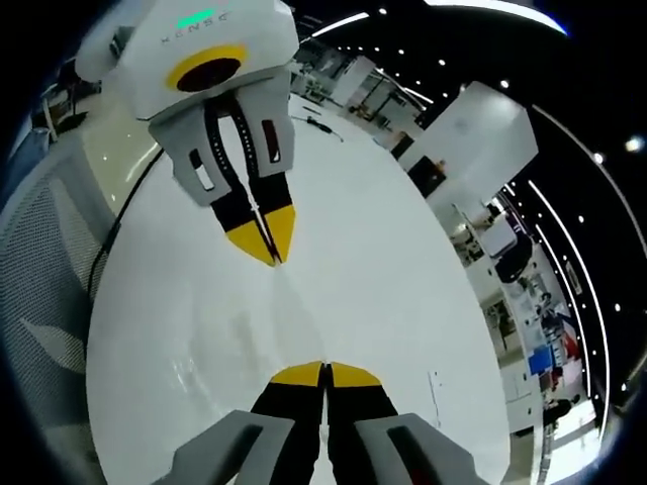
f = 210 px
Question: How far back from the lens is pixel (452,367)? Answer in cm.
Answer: roughly 43.1 cm

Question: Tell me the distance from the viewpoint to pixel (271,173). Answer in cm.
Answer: roughly 12.2 cm

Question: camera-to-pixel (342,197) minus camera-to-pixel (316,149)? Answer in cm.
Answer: roughly -12.4 cm

